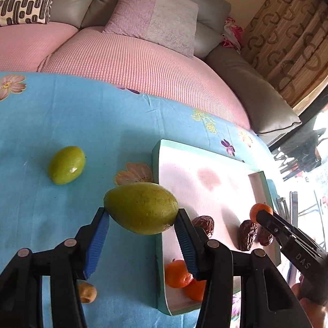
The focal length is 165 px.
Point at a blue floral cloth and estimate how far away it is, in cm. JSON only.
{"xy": [35, 129], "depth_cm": 20.1}
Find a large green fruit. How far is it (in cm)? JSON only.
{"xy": [141, 207], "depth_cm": 10.1}
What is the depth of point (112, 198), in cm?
10.7
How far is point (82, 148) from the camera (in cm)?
21.8
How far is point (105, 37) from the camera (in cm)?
44.6
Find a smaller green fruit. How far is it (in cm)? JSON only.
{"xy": [67, 165], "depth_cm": 17.0}
